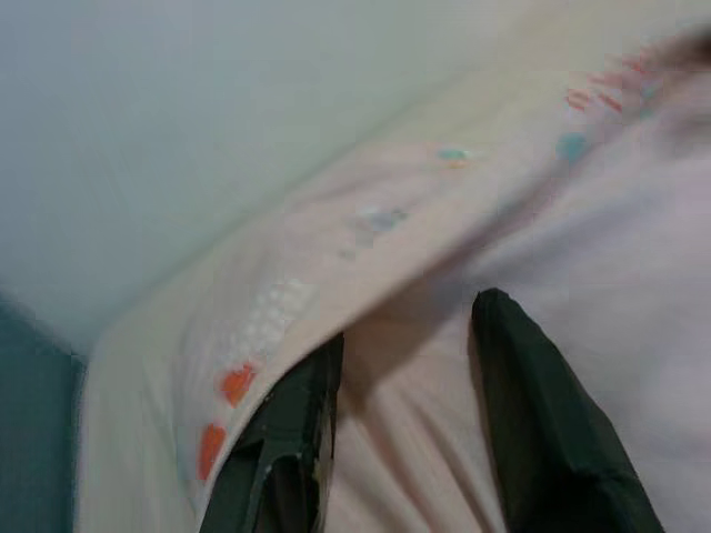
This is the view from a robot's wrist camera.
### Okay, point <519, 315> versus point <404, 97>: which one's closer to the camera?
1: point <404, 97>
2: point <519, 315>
2: point <519, 315>

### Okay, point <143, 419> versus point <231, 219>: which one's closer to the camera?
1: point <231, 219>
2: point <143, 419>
2: point <143, 419>

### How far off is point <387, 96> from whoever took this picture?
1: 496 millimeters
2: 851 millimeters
2: 851 millimeters

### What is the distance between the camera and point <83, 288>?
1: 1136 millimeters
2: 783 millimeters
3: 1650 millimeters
2: 783 millimeters

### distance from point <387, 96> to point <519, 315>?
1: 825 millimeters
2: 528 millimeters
1: 825 millimeters

